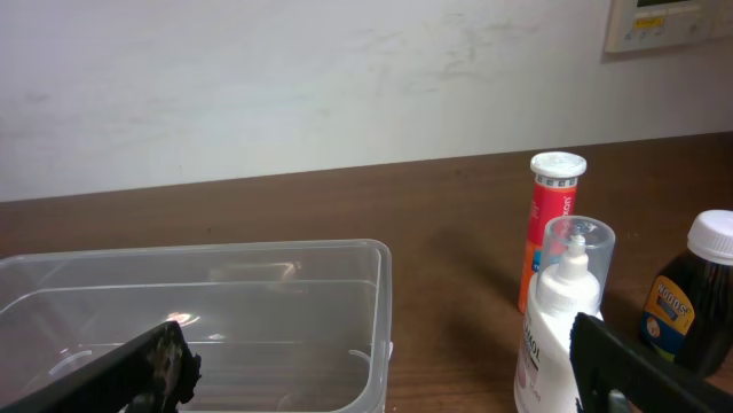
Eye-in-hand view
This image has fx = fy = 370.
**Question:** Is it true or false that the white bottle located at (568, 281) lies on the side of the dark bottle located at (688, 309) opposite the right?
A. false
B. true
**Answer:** B

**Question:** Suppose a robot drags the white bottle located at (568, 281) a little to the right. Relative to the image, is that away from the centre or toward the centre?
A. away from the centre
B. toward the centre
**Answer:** A

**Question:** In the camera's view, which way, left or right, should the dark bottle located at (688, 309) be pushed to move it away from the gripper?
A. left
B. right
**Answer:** B

